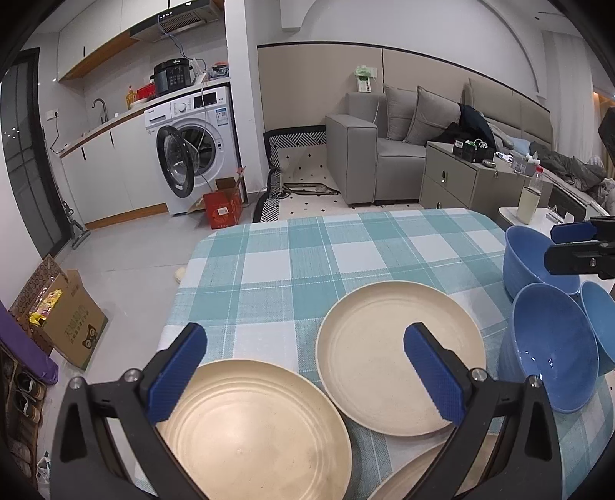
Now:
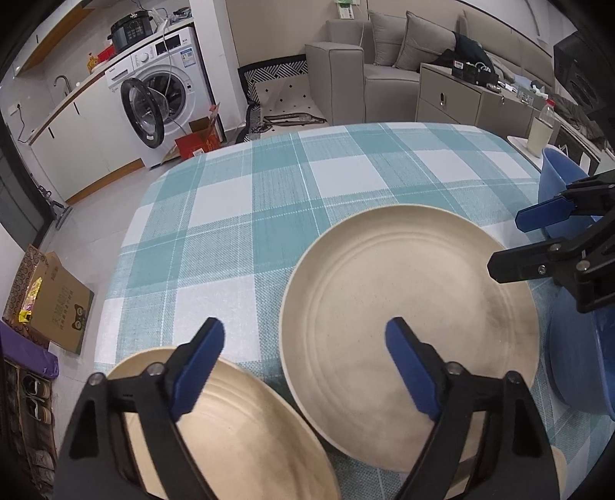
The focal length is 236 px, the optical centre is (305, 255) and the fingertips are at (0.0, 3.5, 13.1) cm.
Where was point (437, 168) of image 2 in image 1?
[425, 251]
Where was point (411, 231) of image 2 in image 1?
[398, 298]
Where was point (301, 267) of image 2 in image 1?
[328, 318]
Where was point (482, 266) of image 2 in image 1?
[450, 324]
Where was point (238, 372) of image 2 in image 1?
[293, 376]
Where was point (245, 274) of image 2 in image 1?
[288, 320]
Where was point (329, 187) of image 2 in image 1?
[345, 265]
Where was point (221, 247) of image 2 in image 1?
[269, 301]
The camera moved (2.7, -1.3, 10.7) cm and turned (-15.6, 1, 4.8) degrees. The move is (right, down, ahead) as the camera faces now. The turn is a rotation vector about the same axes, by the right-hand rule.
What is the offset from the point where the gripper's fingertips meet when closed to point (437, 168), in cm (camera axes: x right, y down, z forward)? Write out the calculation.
Match in image 1: (425, 251)
Lens distortion: too large to triangulate
Estimated depth ~ 26.1 cm
Right of the camera ~ 17.3 cm
Down from the camera ~ -11.5 cm
Offset = (right, down, depth) - fingertips = (17.3, -11.5, 26.1) - (0.0, 3.5, 13.1) = (17.3, -15.0, 13.0) cm
Between the fingers? no
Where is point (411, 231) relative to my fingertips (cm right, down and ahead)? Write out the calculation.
Match in image 1: (398, 298)
Lens distortion: too large to triangulate
Estimated depth ~ 19.1 cm
Right of the camera ~ 9.2 cm
Down from the camera ~ -2.1 cm
Offset = (right, down, depth) - fingertips = (9.2, -2.1, 19.1) - (0.0, 3.5, 13.1) = (9.2, -5.6, 6.0) cm
Between the fingers? no
